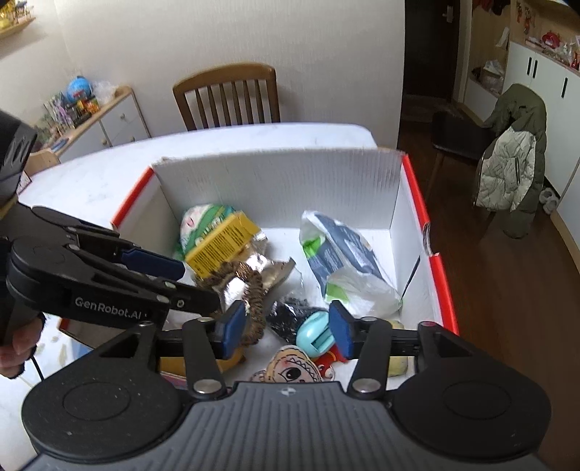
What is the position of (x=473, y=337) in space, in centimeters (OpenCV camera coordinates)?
(77.0, 39.5, 87.6)

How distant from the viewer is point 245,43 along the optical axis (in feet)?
2.969

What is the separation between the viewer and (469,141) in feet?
3.292

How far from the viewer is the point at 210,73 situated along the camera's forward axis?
920 mm

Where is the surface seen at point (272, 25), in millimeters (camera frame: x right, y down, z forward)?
(-59, -876, 838)

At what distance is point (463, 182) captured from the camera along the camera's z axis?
1474 millimetres

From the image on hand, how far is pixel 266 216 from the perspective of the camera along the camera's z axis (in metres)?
0.322

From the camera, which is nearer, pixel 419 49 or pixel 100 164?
pixel 100 164

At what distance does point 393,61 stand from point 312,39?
0.359 meters

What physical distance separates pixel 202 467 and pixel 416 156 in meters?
2.050

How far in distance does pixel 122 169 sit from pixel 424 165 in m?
1.781

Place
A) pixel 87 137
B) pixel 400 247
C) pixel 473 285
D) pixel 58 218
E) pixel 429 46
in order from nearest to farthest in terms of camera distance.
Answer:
pixel 58 218, pixel 400 247, pixel 87 137, pixel 473 285, pixel 429 46

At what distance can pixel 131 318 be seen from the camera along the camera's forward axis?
0.348ft

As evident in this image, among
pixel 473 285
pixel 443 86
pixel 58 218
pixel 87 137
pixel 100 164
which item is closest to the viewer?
pixel 58 218

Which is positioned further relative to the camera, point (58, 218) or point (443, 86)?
point (443, 86)

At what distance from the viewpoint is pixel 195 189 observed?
0.300 m

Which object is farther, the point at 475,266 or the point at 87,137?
the point at 475,266

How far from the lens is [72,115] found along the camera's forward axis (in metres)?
0.856

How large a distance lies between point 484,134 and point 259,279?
1.451 m

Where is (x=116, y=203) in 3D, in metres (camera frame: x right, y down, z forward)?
(-0.316, -0.073, 0.428)

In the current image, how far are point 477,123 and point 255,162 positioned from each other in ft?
8.662

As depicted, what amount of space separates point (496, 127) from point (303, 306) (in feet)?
4.617

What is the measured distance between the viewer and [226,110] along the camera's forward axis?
1.064 m
